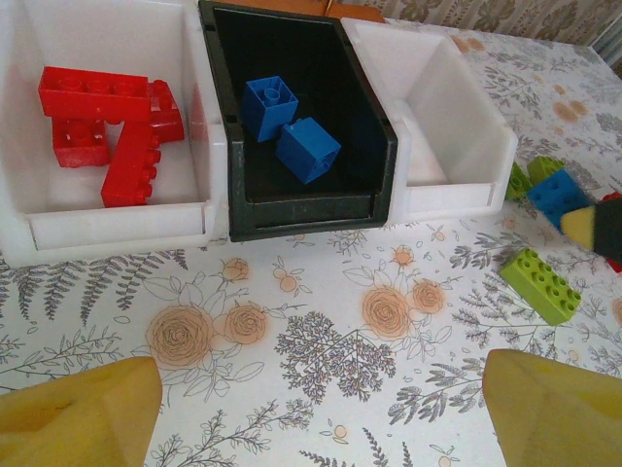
<question>Could a small leftward step, from the camera's view, help line the gripper up with the blue square brick at (556,197)?</question>
<answer>no</answer>
<question>In a left-right flipped copy of this image, is the gripper to the right or left of the blue square brick at (556,197)?</question>
<answer>right</answer>
<question>Which of the green brick at (530,276) or the small blue lego at (307,150) could be slid left, as the camera sees it, without getting any closer to the other?</question>
<answer>the small blue lego</answer>
<question>In the camera image, which way should you move to go from the small blue lego at (307,150) toward the green brick at (530,276), right or left?</question>
<answer>right</answer>
